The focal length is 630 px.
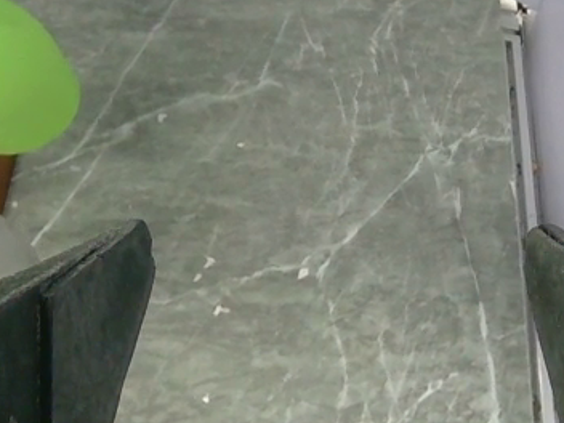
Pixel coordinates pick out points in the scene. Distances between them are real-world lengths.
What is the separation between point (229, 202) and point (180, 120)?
3.72 inches

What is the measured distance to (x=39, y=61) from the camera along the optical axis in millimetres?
408

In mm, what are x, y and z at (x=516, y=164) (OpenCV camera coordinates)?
(235, -47, 607)

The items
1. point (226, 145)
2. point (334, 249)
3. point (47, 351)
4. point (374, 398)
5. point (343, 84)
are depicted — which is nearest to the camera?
point (47, 351)

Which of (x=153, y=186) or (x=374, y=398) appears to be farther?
(x=153, y=186)

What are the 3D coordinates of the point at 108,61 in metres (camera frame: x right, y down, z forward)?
(-0.163, -0.142, 0.610)

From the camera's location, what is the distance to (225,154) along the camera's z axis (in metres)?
0.578

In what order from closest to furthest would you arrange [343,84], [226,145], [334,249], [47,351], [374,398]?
[47,351] < [374,398] < [334,249] < [226,145] < [343,84]

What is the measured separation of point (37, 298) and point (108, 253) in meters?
0.026

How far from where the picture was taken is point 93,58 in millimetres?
611

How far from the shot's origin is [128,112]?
58.9cm

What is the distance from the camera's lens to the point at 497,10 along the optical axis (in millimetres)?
683

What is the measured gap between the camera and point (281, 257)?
0.541 m

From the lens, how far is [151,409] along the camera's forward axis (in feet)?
1.595

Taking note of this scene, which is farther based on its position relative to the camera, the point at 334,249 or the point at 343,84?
the point at 343,84

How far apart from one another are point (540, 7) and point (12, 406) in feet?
2.393

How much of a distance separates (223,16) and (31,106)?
11.05 inches

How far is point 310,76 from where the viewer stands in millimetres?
622

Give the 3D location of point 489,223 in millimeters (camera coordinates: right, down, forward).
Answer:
(192, 12, 570)

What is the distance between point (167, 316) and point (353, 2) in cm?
38.2

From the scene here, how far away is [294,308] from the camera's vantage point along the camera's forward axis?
0.524 meters

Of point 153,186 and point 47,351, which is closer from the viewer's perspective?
point 47,351

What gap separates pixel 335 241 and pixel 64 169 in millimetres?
239
